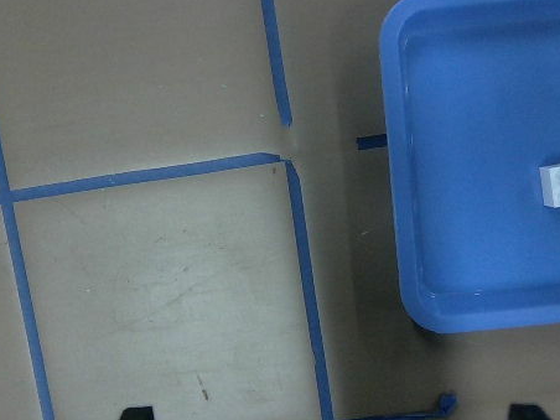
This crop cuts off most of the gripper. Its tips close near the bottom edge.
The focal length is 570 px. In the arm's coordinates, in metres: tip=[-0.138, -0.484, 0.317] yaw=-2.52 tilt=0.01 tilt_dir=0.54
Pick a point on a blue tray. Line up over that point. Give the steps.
Blue tray: at (511, 78)
Going straight down, the gripper lands at: (308, 233)
Error right in the picture ≈ 0.166 m
Error up in the picture ≈ 0.127 m
Picture right, in the arm's axes = (cos(yaw), sin(yaw)) = (cos(-2.52), sin(-2.52)) = (-0.813, -0.582)
Picture up, in the arm's axes = (-sin(yaw), cos(yaw)) = (0.582, -0.813)
Move = error right · picture right + error up · picture up = 0.166 · (-0.813, -0.582) + 0.127 · (0.582, -0.813) = (-0.061, -0.200) m
Goal = tip + move = (-0.138, -0.484) + (-0.061, -0.200) = (-0.199, -0.684) m
Length of the move = √((-0.061)² + (-0.200)²) = 0.209 m
Lined up already (within 0.02 m)? 0.209 ≥ 0.02, so no
